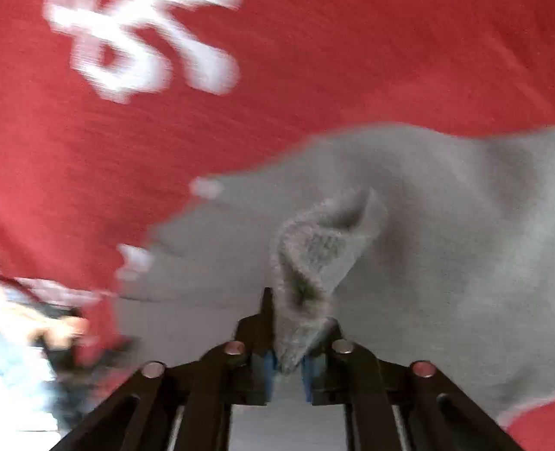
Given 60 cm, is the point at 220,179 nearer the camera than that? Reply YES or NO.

YES

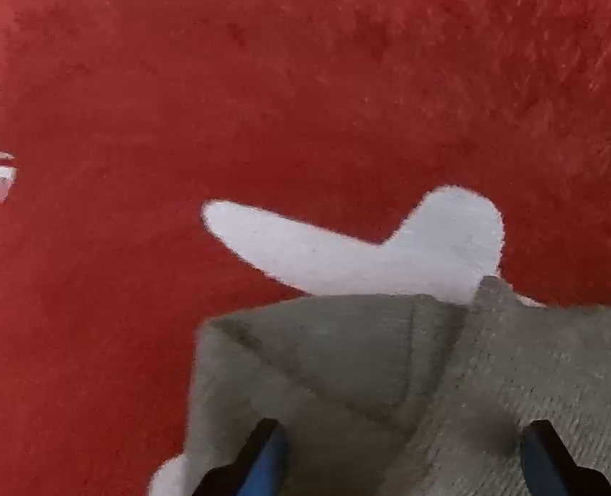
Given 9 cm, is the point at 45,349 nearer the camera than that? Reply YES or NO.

NO

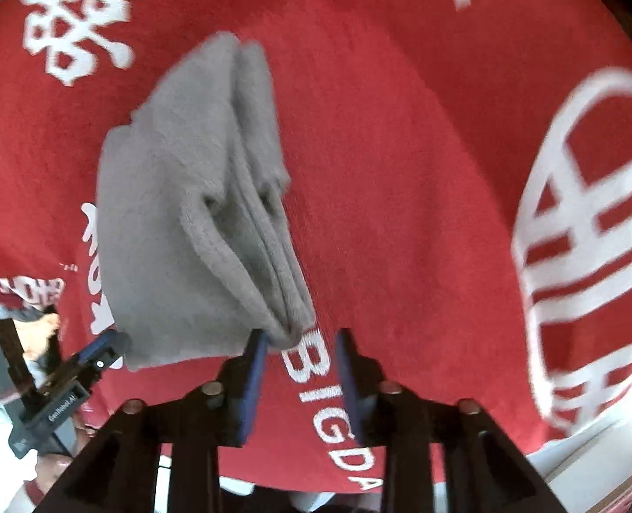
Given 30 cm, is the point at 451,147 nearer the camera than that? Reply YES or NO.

YES

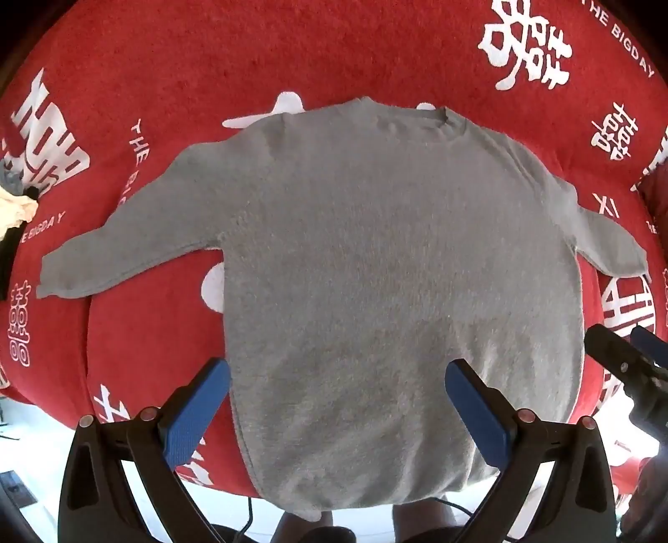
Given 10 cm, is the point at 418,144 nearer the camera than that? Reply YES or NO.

NO

